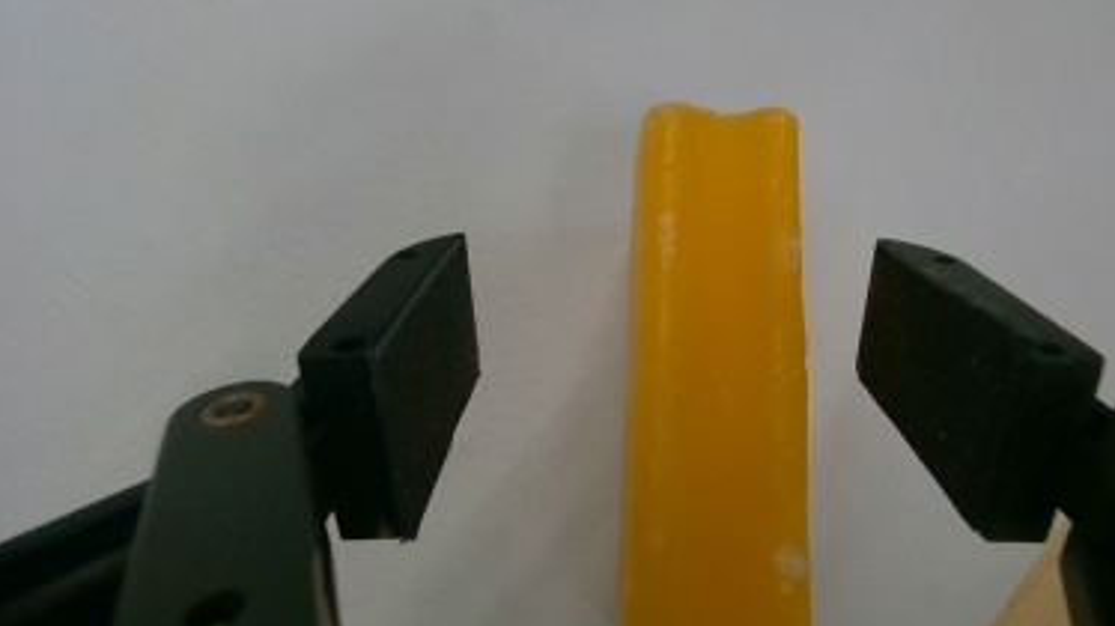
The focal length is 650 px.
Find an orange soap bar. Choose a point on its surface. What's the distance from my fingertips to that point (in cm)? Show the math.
Where the fingertips would meet: at (655, 270), depth ≈ 10.8 cm
Orange soap bar: at (716, 549), depth ≈ 10.0 cm
Ahead = object depth - fingertip depth = 10.0 - 10.8 = -0.8 cm
Right of the fingertips ≈ 0.9 cm
Down from the fingertips ≈ 4.4 cm
Straight-line distance = sqrt(ahead^2 + right^2 + down^2) = sqrt((-0.8)^2 + 0.9^2 + 4.4^2) = 4.6 cm
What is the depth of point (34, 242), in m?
0.18
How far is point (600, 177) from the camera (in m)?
0.19
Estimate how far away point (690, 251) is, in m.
0.11
